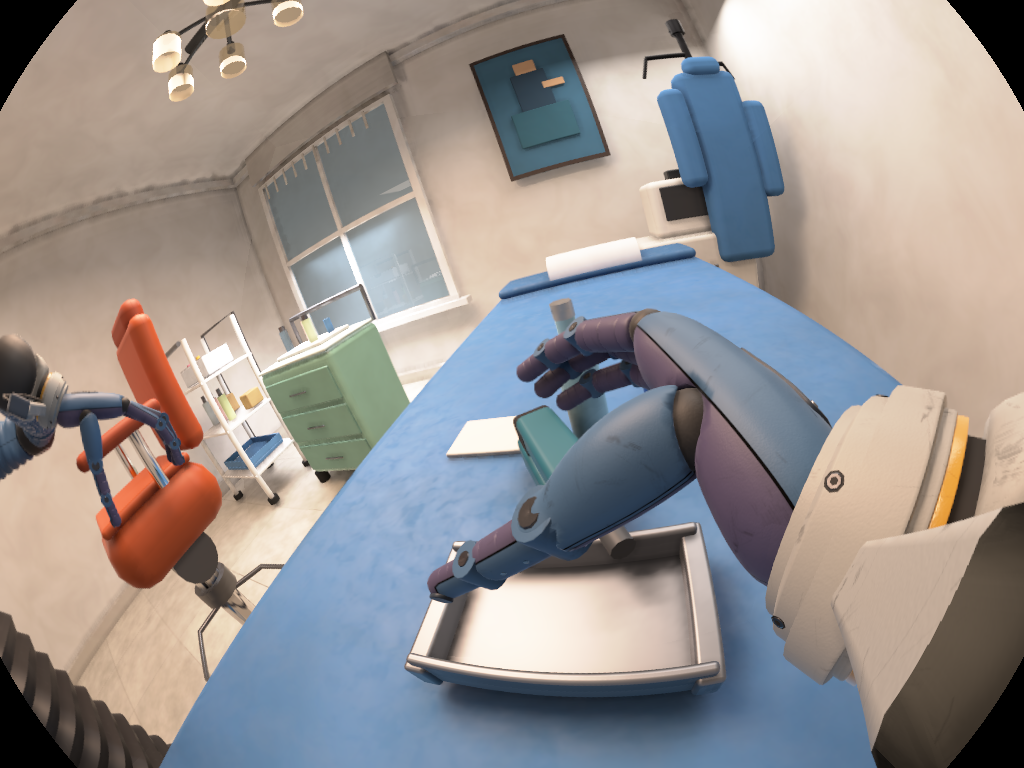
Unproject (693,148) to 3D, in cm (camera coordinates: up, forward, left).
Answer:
(120.3, 133.4, -92.7)

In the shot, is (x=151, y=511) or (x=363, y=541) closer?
(x=363, y=541)

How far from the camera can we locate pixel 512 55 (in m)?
1.78

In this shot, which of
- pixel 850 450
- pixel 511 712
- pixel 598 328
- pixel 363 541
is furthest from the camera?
pixel 363 541

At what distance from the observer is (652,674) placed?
0.15m

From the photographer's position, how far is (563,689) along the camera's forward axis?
16.5 centimetres

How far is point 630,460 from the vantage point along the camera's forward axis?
0.269ft

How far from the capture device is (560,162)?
2.16 metres

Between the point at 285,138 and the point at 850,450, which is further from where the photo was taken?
the point at 285,138

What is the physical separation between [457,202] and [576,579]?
2.82 m

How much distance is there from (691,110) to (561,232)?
1380 mm

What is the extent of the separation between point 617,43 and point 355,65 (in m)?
2.12

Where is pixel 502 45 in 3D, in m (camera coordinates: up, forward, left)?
(2.625, 1.806, 0.074)

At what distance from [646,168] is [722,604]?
272.9cm

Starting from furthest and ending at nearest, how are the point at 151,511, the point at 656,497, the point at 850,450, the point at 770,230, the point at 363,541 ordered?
the point at 770,230 > the point at 151,511 > the point at 363,541 > the point at 656,497 > the point at 850,450

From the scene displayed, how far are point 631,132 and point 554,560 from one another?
9.107 feet

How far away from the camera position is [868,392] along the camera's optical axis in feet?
1.07

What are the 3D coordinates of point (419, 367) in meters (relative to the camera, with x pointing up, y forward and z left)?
(0.160, 3.316, 0.899)

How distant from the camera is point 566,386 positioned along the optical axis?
0.43m

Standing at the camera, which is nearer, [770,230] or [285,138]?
[770,230]

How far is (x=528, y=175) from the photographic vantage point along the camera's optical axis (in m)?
2.24

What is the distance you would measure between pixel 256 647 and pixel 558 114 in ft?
9.50

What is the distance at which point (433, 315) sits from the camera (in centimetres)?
302.9
